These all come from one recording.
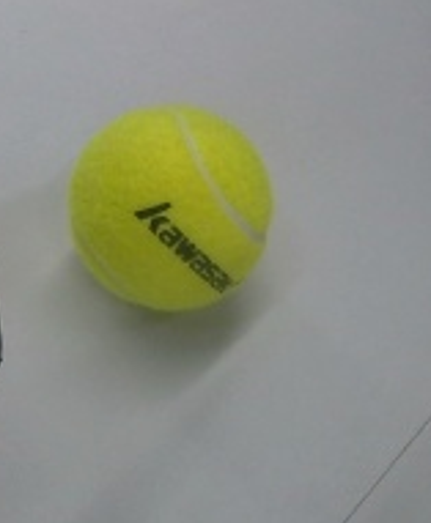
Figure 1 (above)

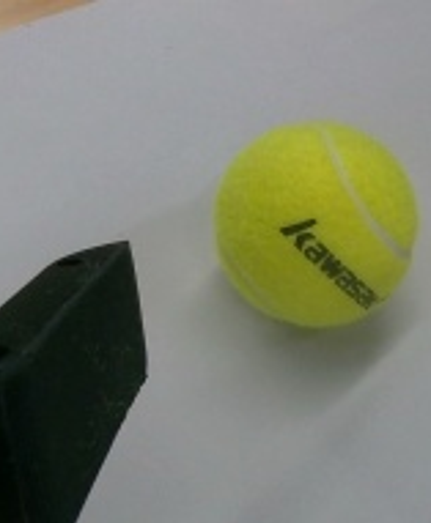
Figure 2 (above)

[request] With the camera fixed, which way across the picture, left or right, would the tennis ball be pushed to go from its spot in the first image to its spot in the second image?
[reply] Right.
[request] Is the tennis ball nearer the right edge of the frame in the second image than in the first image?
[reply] Yes.
